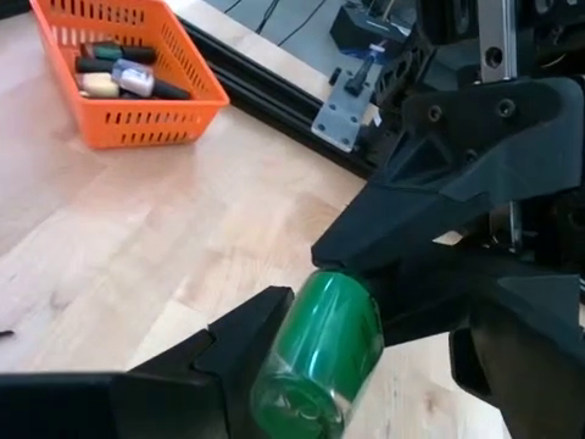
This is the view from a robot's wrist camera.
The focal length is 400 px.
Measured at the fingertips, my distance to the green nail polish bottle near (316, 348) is 0.040 m.
